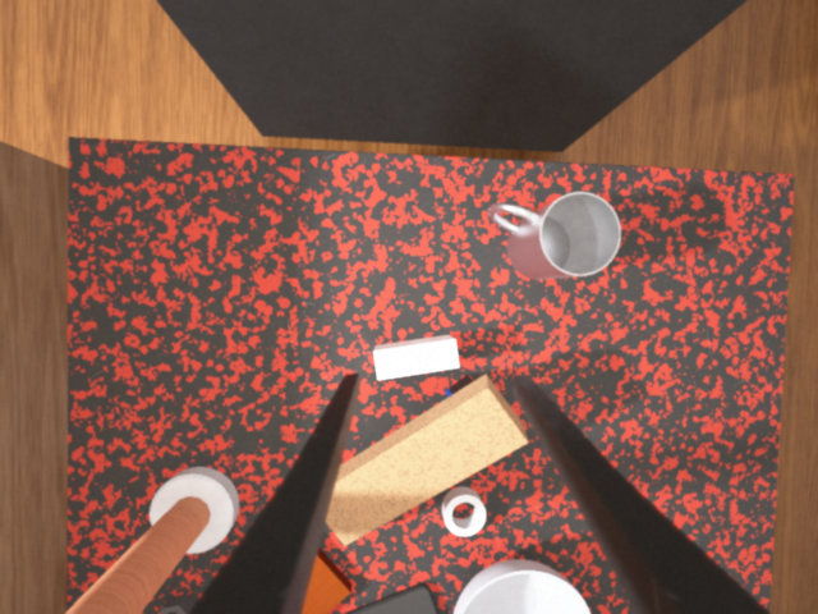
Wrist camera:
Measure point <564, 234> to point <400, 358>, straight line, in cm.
Approximately 24 centimetres.
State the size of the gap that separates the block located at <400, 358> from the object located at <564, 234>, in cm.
Approximately 11 centimetres.
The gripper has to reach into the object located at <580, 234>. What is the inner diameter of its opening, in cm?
Approximately 7 centimetres.
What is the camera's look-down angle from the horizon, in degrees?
Approximately 86°.
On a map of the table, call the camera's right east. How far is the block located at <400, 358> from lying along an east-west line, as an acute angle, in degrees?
Approximately 8°.
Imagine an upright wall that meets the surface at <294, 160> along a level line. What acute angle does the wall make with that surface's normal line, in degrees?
Approximately 0°.
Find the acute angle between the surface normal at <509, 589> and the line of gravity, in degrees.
Approximately 0°.
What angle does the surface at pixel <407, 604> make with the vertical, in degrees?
Approximately 90°.
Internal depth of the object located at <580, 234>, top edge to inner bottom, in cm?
Approximately 9 centimetres.
